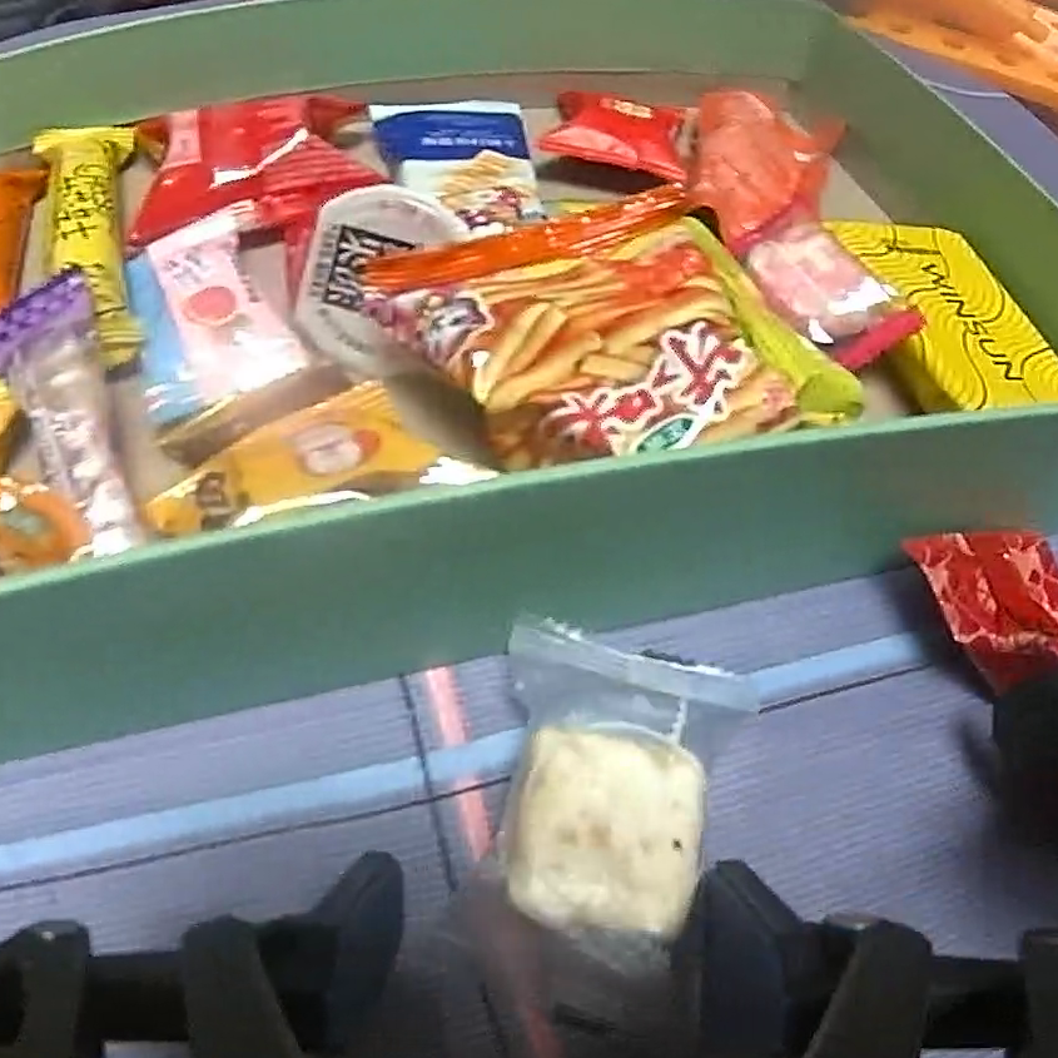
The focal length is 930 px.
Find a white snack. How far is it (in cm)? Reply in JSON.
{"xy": [605, 830], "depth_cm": 16.0}
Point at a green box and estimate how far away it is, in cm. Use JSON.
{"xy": [278, 610], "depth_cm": 15.7}
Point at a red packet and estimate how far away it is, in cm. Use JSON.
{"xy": [264, 158], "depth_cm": 24.4}
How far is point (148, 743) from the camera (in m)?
0.178
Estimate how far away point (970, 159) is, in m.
0.264
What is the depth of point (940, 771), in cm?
19.7
